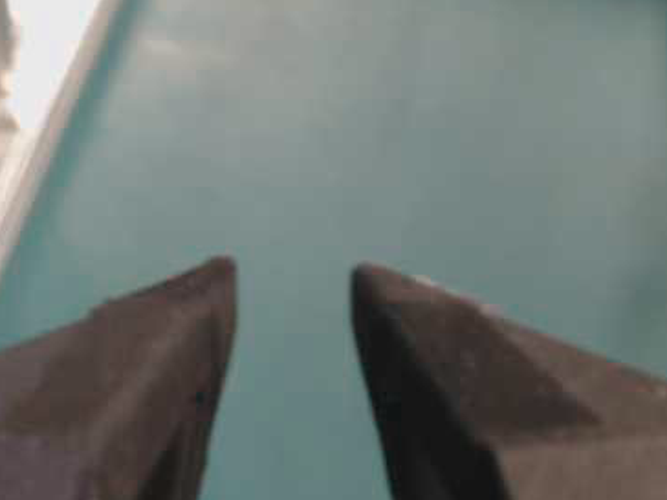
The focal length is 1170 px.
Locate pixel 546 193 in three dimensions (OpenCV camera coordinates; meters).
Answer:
(0.072, -0.019, 0.397)

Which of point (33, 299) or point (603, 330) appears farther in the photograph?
point (603, 330)

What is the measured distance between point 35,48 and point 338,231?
0.113 m

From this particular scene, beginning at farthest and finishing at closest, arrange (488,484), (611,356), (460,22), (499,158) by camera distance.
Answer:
(460,22) → (499,158) → (611,356) → (488,484)

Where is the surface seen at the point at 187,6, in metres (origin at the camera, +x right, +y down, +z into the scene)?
(-0.053, -0.088, 0.420)

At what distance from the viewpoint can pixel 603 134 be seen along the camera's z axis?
1.360ft

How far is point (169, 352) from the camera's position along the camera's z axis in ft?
0.344

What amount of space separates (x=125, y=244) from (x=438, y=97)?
125 mm

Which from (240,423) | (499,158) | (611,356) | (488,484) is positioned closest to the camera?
(488,484)

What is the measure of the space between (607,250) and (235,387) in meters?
0.133

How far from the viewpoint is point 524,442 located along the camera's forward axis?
79 mm

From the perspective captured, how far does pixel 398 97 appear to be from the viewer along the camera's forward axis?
41.0 cm

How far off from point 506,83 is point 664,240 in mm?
79

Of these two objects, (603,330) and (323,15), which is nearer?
(603,330)

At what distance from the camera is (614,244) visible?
389 mm

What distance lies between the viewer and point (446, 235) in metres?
0.381

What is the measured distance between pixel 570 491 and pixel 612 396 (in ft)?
0.054

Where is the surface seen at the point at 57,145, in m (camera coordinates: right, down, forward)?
(-0.090, -0.034, 0.377)

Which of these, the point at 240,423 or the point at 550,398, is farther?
the point at 240,423

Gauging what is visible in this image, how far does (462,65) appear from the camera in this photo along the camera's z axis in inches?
16.66

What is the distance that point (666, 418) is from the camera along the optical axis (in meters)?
0.082

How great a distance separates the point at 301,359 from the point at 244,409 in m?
0.024

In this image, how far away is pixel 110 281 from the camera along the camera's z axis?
0.354 metres
